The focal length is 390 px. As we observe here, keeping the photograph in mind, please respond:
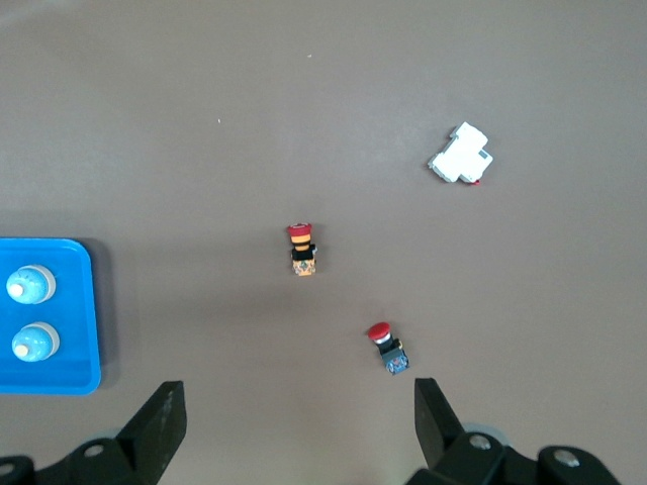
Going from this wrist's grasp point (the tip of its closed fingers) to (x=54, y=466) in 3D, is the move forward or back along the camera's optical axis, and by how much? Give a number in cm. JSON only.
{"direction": "back", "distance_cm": 5.8}

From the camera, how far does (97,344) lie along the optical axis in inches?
24.74

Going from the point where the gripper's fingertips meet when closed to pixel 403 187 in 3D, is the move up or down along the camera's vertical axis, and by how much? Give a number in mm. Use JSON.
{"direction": "up", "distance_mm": 147}

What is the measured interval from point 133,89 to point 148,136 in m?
0.073

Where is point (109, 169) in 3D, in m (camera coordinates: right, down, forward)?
(-0.340, -0.118, 0.612)

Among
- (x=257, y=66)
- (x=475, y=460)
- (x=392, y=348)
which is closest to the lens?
(x=475, y=460)

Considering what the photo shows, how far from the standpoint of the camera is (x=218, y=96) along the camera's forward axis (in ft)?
1.930

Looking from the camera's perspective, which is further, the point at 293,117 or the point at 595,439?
the point at 595,439

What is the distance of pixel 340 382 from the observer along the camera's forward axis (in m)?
0.656

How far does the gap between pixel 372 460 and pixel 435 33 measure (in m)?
0.695

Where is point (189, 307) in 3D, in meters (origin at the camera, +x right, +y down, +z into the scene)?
(-0.225, 0.105, 0.644)

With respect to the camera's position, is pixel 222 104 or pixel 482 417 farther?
pixel 482 417

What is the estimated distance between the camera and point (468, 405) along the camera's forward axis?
2.142 ft

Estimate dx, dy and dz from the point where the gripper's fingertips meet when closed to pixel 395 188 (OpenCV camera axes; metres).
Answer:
(0.118, -0.145, 0.437)

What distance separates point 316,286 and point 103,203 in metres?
0.366

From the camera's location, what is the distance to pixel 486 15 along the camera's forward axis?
1.819ft

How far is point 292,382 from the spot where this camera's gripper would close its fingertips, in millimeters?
527

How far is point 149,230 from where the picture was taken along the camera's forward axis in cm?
62.6

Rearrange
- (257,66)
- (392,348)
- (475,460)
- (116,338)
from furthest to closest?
1. (116,338)
2. (392,348)
3. (257,66)
4. (475,460)

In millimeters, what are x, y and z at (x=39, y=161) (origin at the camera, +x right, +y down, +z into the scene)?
(-453, -132, 613)

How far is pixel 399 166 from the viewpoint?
596 millimetres

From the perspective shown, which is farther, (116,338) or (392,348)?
(116,338)

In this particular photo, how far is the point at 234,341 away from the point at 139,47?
0.478 m

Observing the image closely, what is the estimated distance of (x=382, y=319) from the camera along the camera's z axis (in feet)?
2.084

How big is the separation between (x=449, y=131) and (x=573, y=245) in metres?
0.263

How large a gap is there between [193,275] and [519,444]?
0.617 metres

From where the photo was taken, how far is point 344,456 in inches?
26.68
